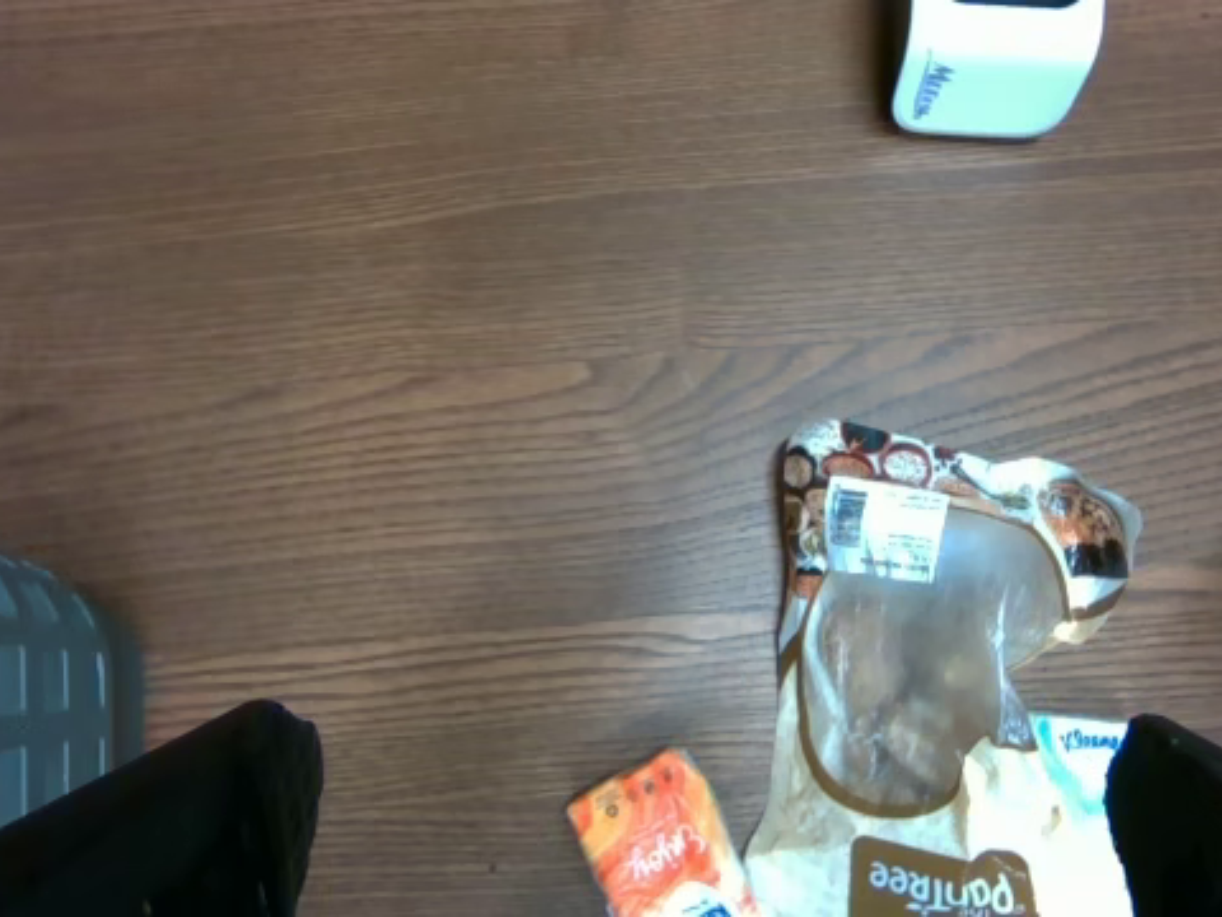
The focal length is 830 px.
Question: What gripper opening do I need for the white printed label near (x=884, y=518)?
Answer: 1.8in

Question: The snack bag near (x=653, y=831) and the white printed label near (x=884, y=518): distance?
Answer: 6.0in

Question: Compute the depth of the white printed label near (x=884, y=518) in camera coordinates.
Answer: 12.8in

Question: Compute the depth of the snack bag near (x=653, y=831) in camera coordinates.
Answer: 12.7in

